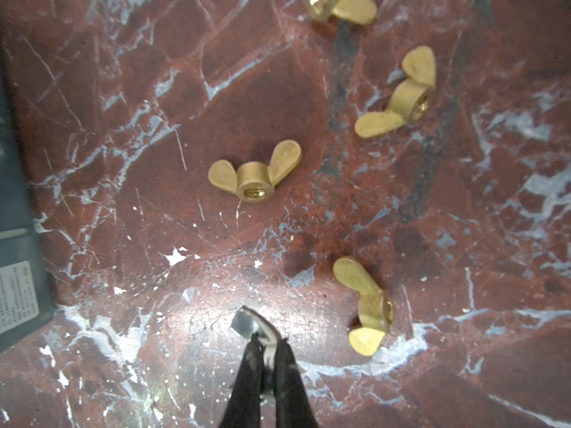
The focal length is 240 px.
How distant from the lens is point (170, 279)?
144 mm

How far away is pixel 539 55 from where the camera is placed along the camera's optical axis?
0.107 m

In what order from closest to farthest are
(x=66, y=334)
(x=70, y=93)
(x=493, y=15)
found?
(x=493, y=15) < (x=70, y=93) < (x=66, y=334)

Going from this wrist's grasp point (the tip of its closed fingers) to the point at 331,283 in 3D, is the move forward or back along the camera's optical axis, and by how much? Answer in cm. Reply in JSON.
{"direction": "forward", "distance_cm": 3.8}

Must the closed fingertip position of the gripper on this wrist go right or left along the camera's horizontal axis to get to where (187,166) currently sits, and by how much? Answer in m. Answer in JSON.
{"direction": "left", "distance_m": 0.046}

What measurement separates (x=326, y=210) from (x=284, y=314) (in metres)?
0.060

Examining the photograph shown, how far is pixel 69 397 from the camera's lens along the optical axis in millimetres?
172

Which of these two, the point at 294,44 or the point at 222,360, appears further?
the point at 222,360

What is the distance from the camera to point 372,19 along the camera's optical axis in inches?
4.26

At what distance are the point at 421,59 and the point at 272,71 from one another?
6.5 centimetres

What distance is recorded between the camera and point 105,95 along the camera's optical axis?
133 millimetres

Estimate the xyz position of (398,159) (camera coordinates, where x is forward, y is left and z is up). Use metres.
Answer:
(0.119, -0.052, 0.024)

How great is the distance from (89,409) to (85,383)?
21mm

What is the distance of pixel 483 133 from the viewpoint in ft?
0.372

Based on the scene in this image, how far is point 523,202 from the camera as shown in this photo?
115 millimetres

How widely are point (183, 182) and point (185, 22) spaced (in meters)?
0.077

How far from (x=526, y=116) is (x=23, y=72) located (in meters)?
0.269

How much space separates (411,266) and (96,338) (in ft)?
0.677

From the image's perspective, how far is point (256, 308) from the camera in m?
0.139

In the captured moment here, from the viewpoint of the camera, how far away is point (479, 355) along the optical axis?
0.127 m

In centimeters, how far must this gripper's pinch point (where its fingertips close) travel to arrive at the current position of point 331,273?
5.4

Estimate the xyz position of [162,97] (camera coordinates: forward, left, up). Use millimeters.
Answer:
(129, 68, 60)

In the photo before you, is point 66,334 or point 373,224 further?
point 66,334

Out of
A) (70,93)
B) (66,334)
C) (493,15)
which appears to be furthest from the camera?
(66,334)

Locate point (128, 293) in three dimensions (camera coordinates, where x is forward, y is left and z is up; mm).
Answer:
(150, 104, -49)

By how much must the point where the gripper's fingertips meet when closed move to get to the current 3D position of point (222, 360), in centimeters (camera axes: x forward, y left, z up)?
(5.4, 3.0, -3.4)

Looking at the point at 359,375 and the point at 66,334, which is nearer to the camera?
the point at 359,375
